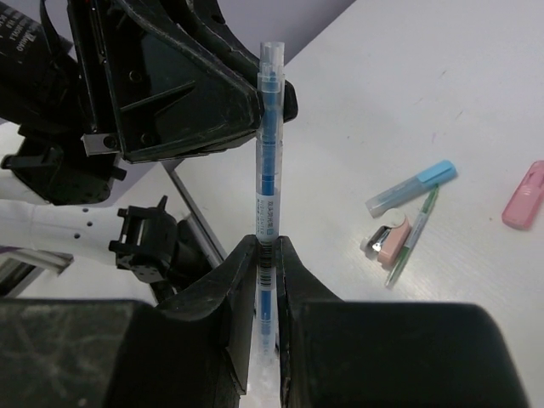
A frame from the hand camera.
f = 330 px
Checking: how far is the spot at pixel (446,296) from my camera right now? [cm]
35.6 cm

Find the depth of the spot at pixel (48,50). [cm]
20.7 cm

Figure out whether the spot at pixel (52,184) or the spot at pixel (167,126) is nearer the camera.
The spot at pixel (167,126)

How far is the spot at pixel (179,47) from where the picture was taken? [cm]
13.1 cm

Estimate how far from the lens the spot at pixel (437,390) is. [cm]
2.9 cm

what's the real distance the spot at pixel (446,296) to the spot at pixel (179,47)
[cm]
35.4 cm

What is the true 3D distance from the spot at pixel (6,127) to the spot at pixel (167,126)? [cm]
22.1 cm

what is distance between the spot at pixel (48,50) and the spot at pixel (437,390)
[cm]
26.4 cm

